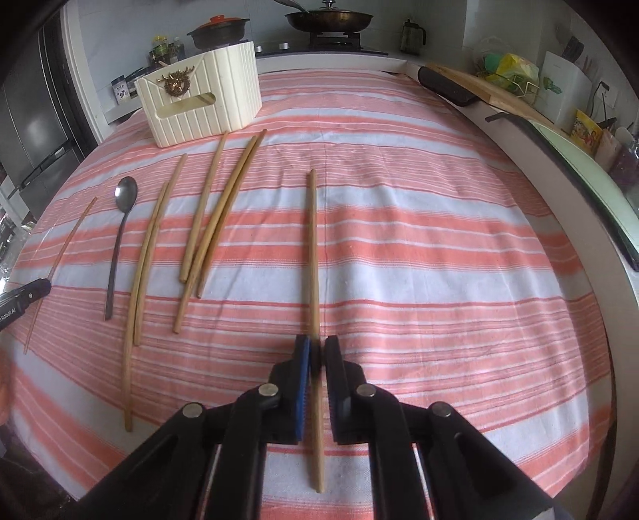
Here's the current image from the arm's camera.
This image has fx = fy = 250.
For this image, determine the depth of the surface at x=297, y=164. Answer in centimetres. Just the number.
22.3
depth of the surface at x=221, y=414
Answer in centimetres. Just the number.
6.6
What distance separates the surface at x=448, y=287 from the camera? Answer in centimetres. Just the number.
14.5
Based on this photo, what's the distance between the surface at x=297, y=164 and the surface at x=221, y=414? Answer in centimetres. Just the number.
22.0
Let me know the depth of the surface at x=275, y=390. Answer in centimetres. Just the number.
7.2
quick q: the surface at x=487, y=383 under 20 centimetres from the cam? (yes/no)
yes
